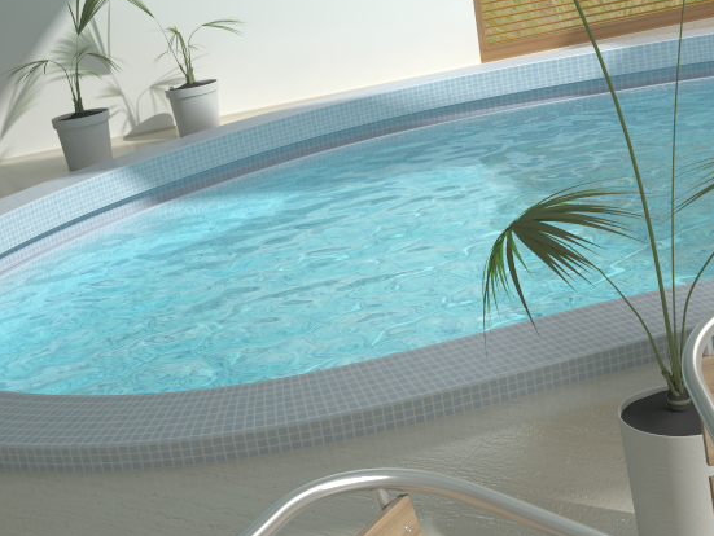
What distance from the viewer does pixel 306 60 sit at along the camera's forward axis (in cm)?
924

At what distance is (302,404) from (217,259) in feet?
9.70

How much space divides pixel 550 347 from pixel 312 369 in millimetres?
1272

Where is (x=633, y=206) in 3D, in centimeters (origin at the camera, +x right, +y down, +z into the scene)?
(139, -31, 591)

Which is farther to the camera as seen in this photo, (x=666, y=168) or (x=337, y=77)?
(x=337, y=77)

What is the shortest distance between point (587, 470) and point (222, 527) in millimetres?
910

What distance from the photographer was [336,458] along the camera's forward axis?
3127mm

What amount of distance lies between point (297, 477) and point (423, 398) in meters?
0.43

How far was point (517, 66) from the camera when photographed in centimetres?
882

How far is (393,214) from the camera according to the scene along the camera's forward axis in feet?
21.3

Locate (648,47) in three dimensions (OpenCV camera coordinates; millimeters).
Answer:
(2212, -1682, 8831)

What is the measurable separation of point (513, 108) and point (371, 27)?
135 cm

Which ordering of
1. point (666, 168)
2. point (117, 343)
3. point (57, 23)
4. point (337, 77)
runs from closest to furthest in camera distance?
point (117, 343), point (666, 168), point (57, 23), point (337, 77)

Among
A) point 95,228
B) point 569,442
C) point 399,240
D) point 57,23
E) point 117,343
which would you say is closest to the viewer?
point 569,442

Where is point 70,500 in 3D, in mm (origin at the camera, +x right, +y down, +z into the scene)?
(-783, 635, 3122)

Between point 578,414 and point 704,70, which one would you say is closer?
point 578,414

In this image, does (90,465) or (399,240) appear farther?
(399,240)

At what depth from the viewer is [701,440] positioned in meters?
2.27

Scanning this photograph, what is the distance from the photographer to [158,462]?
323 centimetres

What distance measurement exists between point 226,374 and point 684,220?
2.39 metres

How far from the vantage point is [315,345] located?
471cm

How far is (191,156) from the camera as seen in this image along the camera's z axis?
25.6 ft

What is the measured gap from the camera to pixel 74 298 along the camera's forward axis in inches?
232
